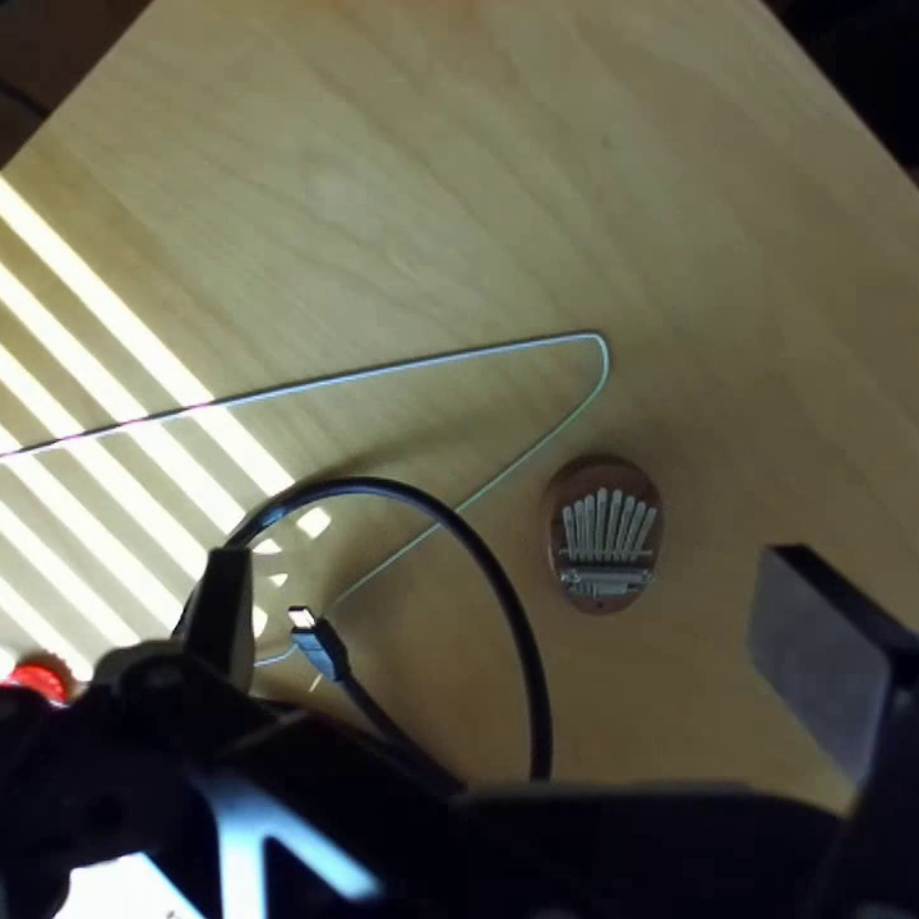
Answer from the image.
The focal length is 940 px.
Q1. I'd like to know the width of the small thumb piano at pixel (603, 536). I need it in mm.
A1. 49 mm

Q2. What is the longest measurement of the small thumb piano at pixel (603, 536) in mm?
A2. 71 mm

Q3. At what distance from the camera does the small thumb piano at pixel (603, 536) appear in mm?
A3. 403 mm

